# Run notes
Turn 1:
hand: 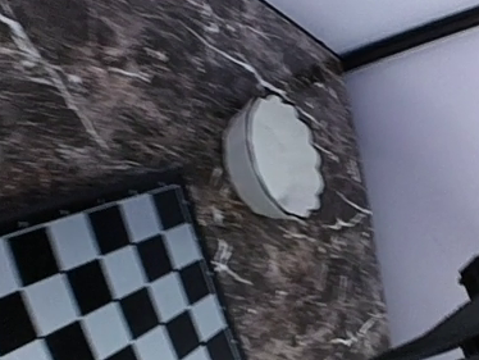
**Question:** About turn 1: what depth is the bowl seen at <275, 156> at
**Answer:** 476 mm.

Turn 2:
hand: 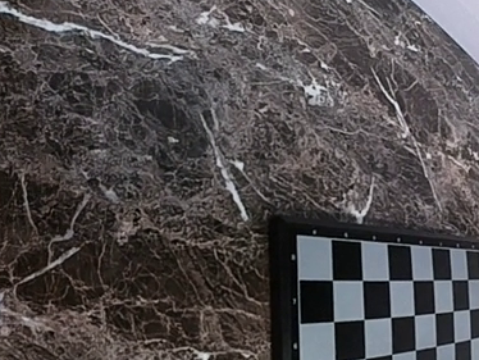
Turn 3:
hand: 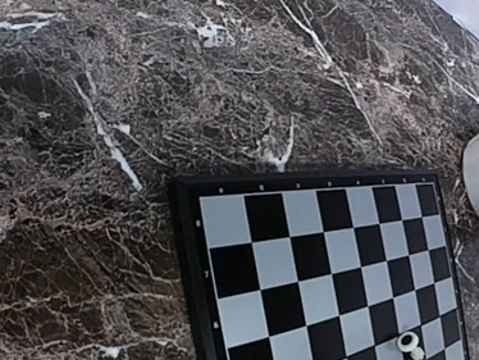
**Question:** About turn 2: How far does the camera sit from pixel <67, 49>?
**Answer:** 285 mm.

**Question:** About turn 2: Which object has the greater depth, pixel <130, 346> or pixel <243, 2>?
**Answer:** Pixel <243, 2>.

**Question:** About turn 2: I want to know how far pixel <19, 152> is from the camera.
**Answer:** 253 mm.

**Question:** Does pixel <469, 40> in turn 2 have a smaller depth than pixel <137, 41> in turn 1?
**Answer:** No.

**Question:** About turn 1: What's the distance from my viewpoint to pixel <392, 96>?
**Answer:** 809 mm.

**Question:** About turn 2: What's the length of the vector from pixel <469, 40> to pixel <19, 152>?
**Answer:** 612 mm.

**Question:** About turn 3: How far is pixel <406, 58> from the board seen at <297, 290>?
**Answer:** 320 mm.

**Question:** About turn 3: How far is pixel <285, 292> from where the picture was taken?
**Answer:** 289 mm.

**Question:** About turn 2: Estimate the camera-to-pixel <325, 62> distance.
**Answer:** 405 mm.

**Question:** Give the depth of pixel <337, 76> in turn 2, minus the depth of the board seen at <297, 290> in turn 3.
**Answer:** 112 mm.

